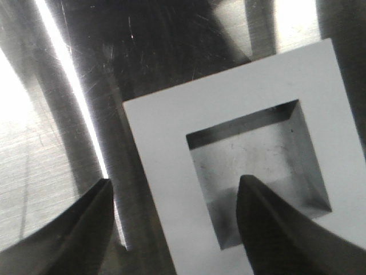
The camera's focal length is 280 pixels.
<question>can u tell if the square pocket at pixel (x=257, y=149) is left or right of gripper</question>
<answer>right</answer>
<question>Forward gap along the approach axis between gripper tips and the square pocket at pixel (x=257, y=149), in cm?</question>
<answer>2.2</answer>
